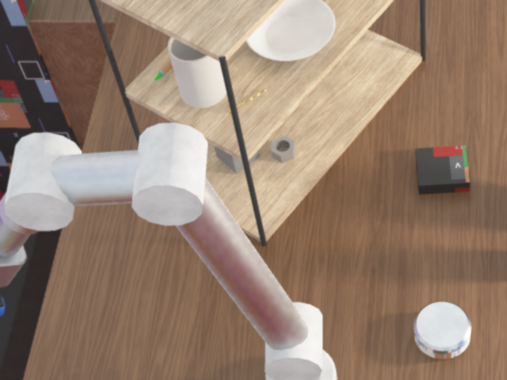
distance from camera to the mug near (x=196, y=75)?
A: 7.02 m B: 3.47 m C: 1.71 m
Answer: C
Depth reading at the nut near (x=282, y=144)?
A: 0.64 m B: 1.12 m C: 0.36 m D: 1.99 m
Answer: D
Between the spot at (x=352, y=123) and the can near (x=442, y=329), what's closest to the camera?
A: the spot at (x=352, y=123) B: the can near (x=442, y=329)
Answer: B
